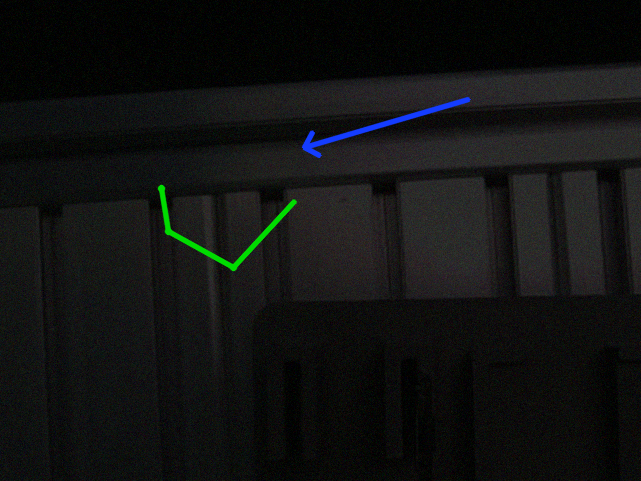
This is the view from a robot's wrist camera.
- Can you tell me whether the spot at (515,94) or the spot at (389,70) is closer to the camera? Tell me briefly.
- The spot at (515,94), by the look of it.
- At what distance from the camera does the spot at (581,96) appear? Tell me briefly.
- Looks like 9.4 inches.
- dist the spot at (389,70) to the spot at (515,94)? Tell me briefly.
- Close to 33.5 inches.
